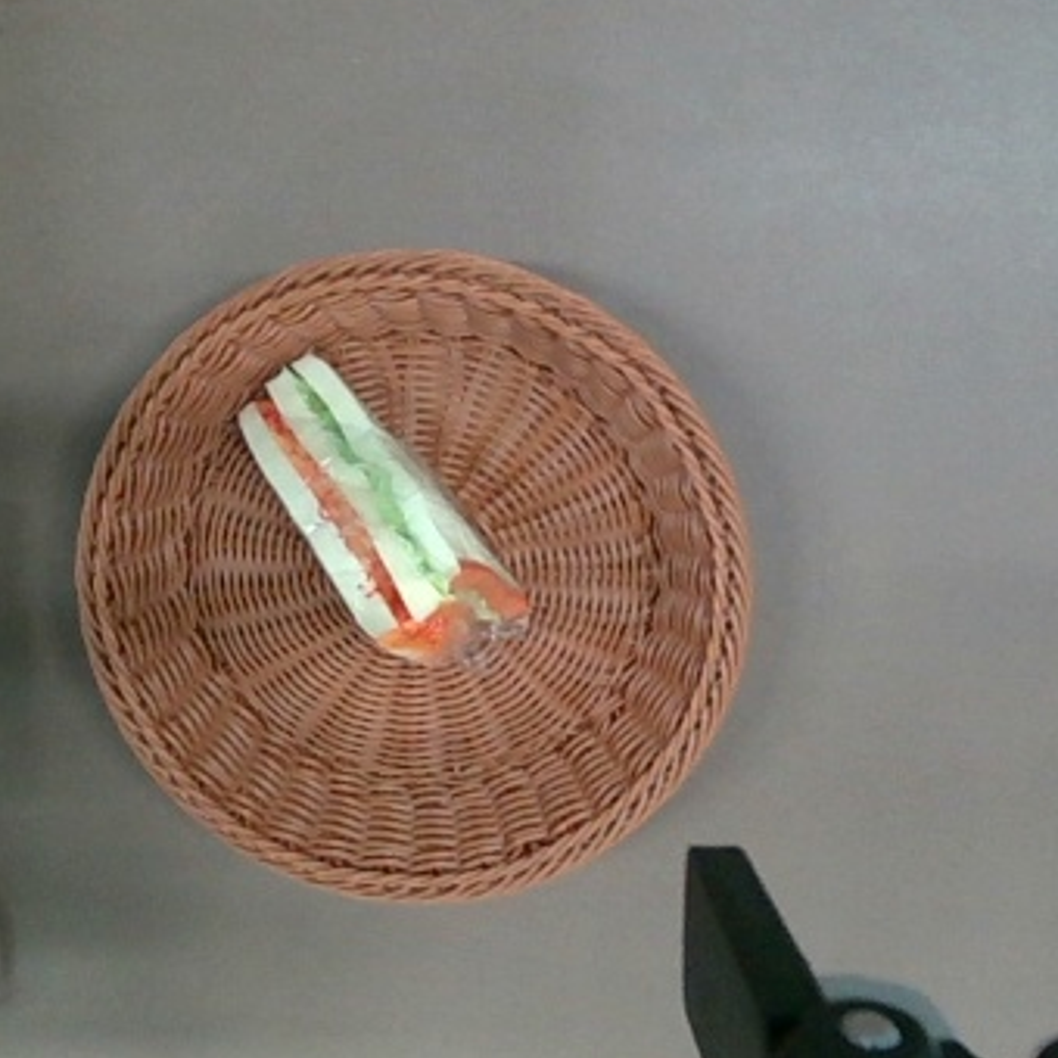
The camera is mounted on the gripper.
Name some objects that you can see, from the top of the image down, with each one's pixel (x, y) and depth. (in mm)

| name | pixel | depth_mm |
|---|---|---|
| wrapped sandwich | [418, 577] | 450 |
| round wicker basket | [231, 667] | 578 |

